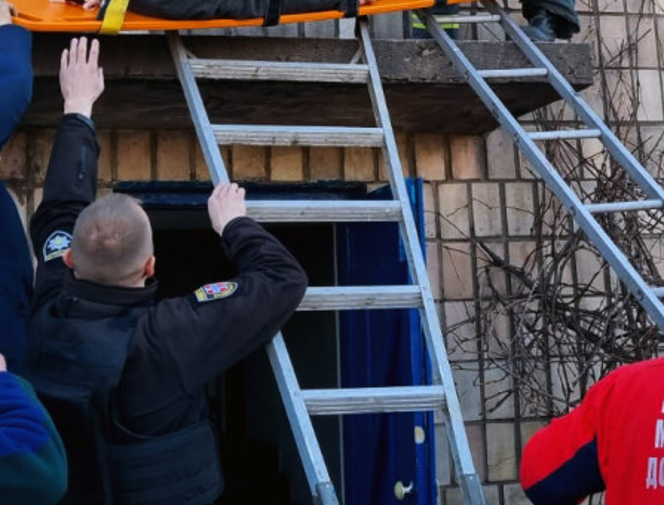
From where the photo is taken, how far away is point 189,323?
2910 mm

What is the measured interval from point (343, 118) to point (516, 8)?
0.91m

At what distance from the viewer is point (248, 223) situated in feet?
10.5

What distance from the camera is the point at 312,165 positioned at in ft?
16.9

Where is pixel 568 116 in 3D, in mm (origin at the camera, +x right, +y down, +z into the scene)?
(1059, -609, 5328)

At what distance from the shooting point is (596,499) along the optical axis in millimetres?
5261

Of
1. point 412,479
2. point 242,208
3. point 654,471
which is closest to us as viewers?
point 654,471

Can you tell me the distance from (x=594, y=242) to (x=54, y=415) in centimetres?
167

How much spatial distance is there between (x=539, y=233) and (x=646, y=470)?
2899mm

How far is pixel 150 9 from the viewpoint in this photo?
12.8 feet

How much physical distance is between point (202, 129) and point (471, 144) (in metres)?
1.89

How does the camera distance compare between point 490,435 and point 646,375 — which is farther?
point 490,435

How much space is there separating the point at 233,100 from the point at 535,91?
45.7 inches

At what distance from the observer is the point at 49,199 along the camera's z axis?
3.49 metres

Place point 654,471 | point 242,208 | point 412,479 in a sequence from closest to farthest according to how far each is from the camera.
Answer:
point 654,471, point 242,208, point 412,479

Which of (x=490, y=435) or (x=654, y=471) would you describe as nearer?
(x=654, y=471)

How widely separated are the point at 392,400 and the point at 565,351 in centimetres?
208

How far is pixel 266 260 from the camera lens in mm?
3079

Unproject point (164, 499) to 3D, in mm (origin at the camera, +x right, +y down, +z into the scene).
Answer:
(-393, 581, 2915)

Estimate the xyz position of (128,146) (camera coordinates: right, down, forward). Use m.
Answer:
(-0.82, -0.43, 4.91)

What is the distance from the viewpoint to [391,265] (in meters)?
5.01

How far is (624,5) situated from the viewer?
5473 mm

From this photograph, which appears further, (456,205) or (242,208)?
(456,205)
